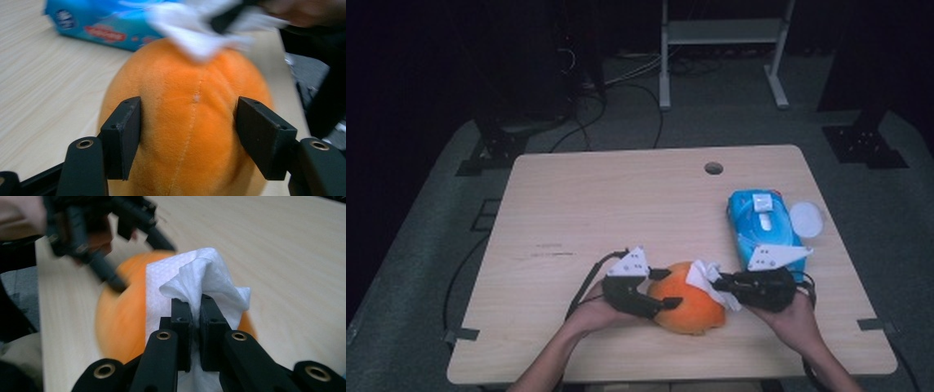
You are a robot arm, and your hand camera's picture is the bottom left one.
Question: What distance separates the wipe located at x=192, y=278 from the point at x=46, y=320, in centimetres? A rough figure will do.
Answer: The distance is about 23 centimetres.

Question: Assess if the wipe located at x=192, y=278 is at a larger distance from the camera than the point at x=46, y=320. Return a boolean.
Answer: False

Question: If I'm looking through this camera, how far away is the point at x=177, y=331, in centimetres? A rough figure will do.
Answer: Depth: 7 centimetres.

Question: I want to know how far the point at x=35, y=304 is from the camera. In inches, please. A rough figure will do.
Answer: 47 inches, roughly.

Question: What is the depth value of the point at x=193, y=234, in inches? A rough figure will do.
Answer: Around 14 inches.

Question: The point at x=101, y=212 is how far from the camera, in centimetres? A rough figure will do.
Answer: I'd say 18 centimetres.

